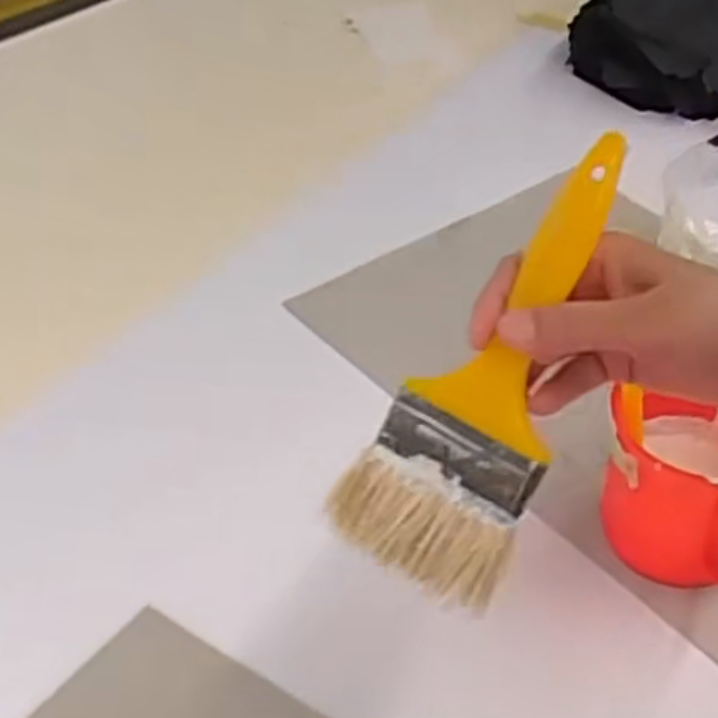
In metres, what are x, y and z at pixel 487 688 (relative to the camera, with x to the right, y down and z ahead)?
(0.076, 0.194, 0.558)

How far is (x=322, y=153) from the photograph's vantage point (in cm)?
142.7

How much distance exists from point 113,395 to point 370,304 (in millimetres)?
320

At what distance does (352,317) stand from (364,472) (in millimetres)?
386

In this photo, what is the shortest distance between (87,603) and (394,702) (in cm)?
55.8

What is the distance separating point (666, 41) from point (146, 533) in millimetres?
780

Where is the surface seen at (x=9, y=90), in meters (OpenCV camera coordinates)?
(-0.411, -0.322, 1.228)

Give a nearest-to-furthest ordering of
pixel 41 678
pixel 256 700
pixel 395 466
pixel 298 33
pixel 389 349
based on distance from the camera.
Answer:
pixel 395 466 → pixel 256 700 → pixel 389 349 → pixel 41 678 → pixel 298 33

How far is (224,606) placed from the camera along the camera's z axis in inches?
41.01

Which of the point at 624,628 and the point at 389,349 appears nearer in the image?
the point at 624,628

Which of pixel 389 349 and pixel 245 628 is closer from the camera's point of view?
pixel 389 349

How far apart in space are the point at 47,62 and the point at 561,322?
3.378 ft

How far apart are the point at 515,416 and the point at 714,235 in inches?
23.92

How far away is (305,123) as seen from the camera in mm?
1375

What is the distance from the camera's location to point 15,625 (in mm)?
1011

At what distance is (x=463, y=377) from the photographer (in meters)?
0.390

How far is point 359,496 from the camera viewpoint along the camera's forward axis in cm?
39.9

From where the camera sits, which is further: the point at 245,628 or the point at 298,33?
the point at 298,33

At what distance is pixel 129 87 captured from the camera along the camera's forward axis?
1.331 meters

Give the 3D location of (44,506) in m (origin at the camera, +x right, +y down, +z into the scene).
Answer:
(-0.301, 0.144, 0.993)

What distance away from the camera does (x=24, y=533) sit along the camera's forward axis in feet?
3.262

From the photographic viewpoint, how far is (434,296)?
78.7 cm

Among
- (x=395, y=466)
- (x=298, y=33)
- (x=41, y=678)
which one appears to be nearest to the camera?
(x=395, y=466)
